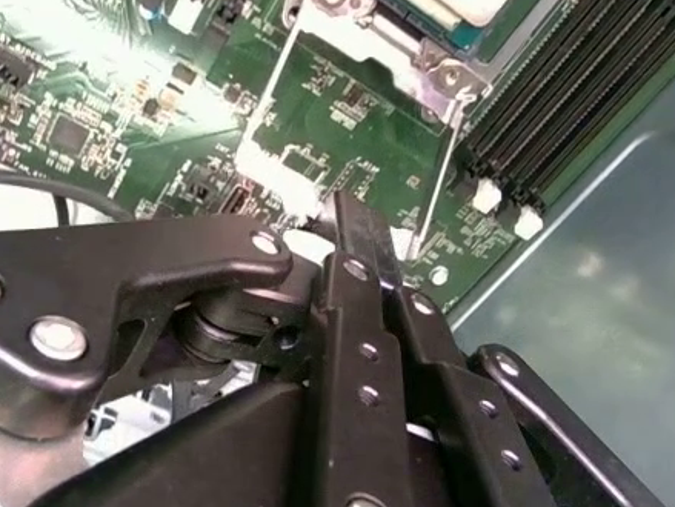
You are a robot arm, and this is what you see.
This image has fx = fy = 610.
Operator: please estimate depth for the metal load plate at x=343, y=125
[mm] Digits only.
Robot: 212
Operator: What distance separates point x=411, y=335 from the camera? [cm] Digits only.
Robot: 11.6
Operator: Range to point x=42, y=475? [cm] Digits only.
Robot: 6.4
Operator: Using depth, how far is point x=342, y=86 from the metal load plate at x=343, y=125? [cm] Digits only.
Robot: 1.3
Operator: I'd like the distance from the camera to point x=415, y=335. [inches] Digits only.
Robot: 4.6
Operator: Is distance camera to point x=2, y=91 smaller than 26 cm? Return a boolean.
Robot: true
